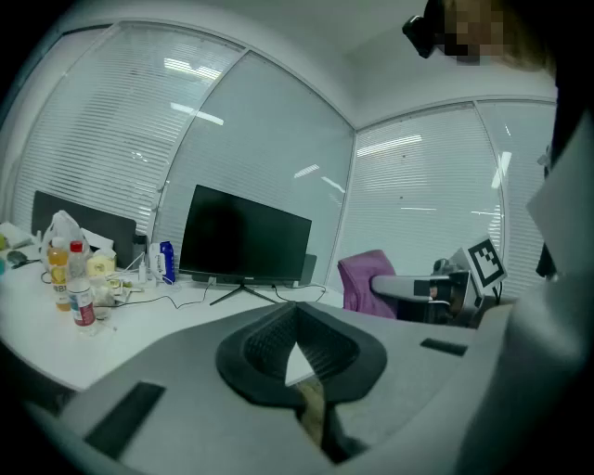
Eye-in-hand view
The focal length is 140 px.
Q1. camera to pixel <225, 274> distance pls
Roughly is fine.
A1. Roughly 577 mm from the viewpoint.

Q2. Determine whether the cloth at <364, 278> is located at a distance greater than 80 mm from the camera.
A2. Yes

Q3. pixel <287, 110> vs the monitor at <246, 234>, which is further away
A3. Pixel <287, 110> is farther.

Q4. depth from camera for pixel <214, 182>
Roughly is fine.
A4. It's roughly 647 mm from the lens.

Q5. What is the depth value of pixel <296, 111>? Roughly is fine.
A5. Somewhere near 851 mm.

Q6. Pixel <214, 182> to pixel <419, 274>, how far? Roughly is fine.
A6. Around 1298 mm.

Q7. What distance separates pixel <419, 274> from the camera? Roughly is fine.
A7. 694 mm.

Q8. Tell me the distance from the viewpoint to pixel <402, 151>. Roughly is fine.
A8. Somewhere near 865 mm.

